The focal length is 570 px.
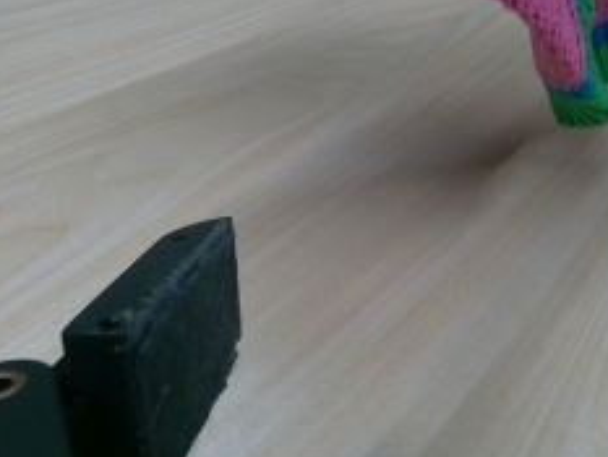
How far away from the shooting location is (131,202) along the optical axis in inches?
8.05

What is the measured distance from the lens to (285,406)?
0.516ft

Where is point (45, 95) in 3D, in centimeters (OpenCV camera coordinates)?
(-10.1, -5.3, 24.0)

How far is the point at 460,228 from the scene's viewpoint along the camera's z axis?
8.04 inches

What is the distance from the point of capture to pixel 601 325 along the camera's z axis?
6.98 inches

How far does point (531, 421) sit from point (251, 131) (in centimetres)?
15.0

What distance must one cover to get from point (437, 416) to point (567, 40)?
0.109m

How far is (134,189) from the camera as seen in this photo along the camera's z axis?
0.209 metres

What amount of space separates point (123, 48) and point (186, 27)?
0.108 feet

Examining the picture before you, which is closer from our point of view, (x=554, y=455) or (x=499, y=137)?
(x=554, y=455)

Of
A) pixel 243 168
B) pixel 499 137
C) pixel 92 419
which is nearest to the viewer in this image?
pixel 92 419

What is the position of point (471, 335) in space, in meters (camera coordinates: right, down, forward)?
(0.053, 0.034, 0.174)

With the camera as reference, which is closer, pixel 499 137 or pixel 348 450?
pixel 348 450

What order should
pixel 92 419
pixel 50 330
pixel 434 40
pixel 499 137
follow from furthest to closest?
1. pixel 434 40
2. pixel 499 137
3. pixel 50 330
4. pixel 92 419

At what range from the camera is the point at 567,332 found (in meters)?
0.175

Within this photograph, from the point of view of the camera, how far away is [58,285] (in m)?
0.181

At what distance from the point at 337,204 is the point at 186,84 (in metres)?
0.092

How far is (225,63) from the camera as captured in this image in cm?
26.4

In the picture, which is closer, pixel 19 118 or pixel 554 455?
pixel 554 455

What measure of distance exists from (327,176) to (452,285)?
0.065 meters

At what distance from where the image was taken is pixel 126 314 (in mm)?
71

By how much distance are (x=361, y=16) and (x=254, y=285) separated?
18.6cm

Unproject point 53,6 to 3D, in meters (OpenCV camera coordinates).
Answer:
(-0.116, -0.105, 0.285)
